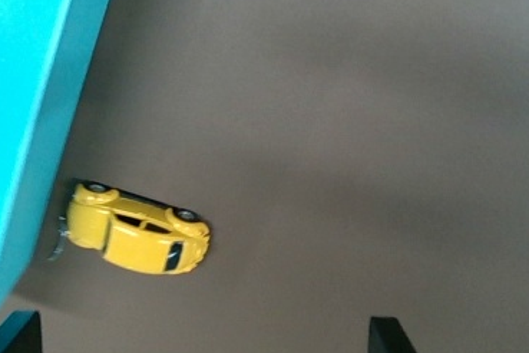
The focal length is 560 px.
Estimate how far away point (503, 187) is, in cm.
38.9
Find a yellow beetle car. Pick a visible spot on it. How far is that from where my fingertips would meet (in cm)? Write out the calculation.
Where the fingertips would meet: pixel (206, 347), depth ~ 16.4 cm
Yellow beetle car: pixel (142, 234), depth ~ 38.9 cm
Forward = object depth - fingertip depth = 38.9 - 16.4 = 22.5 cm
Right of the fingertips ~ -5.8 cm
Down from the fingertips ~ 0.6 cm
Total distance = sqrt(forward**2 + right**2 + down**2) = sqrt(22.5**2 + (-5.8)**2 + 0.6**2) = 23.2 cm
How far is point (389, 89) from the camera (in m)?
0.374
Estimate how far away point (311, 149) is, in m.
0.393
